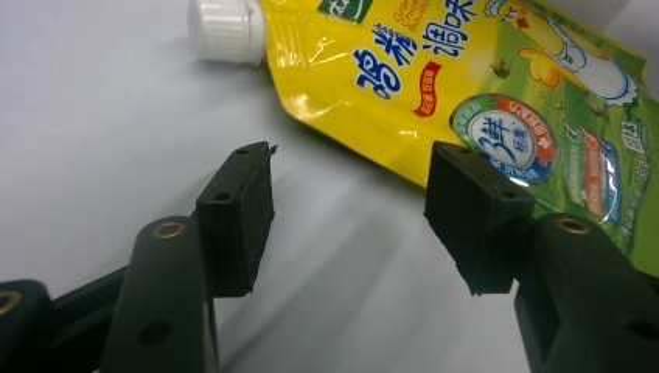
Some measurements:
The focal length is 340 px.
> does the surface at (624, 84) sit closer to the lens than the surface at (235, 92) does
no
> How far does the camera sit from the surface at (378, 210)? [meters]
The depth is 0.119 m.
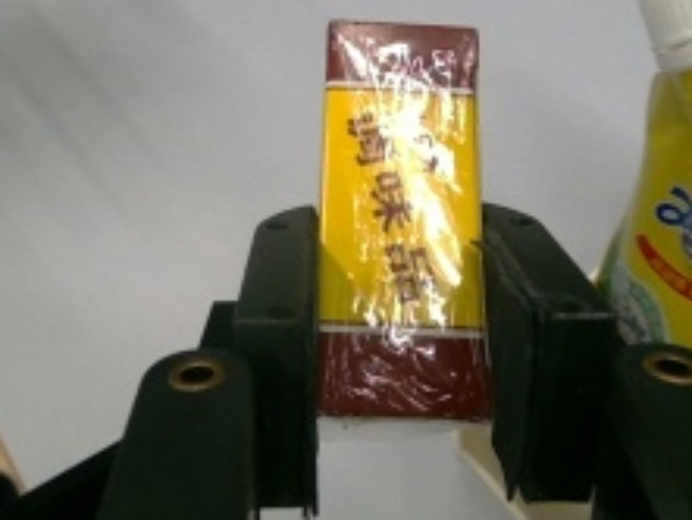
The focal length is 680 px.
> does the surface at (82, 70) sit closer to the lens than the surface at (508, 368) does
no
> How far does the camera sit from the surface at (295, 111)? [meters]
The depth is 0.385 m.
